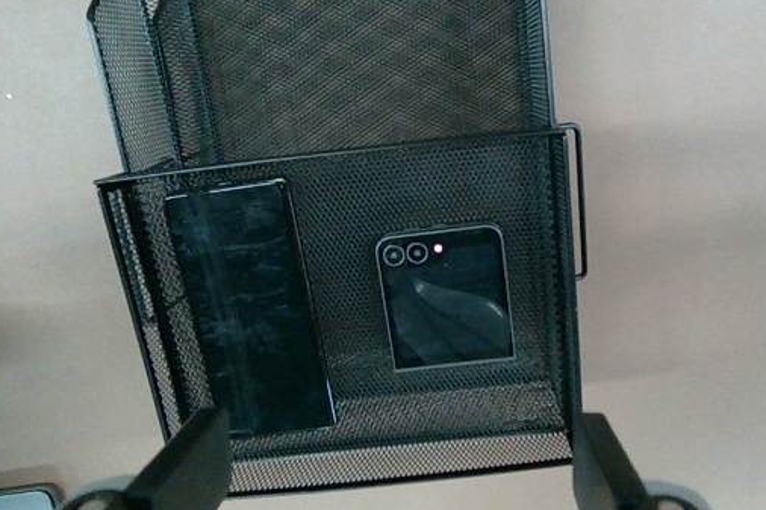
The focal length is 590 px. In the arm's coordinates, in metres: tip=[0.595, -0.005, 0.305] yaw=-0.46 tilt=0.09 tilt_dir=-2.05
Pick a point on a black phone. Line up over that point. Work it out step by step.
Black phone: pixel (235, 232)
Going straight down, the gripper lands at: (424, 257)
Error right in the image ≈ -0.105 m
Error up in the image ≈ 0.016 m
Image right, in the arm's axes = (cos(yaw), sin(yaw)) = (cos(-0.46), sin(-0.46)) = (0.896, -0.444)
Image up, in the arm's axes = (-sin(yaw), cos(yaw)) = (0.444, 0.896)
Move = error right × image right + error up × image up = -0.105 × (0.896, -0.444) + 0.016 × (0.444, 0.896) = (-0.087, 0.061) m
Target = tip + move = (0.595, -0.005) + (-0.087, 0.061) = (0.508, 0.056) m
Length of the move = √((-0.087)² + 0.061²) = 0.106 m
Lined up before the move (within 0.02 m)? 0.106 ≥ 0.02, so no
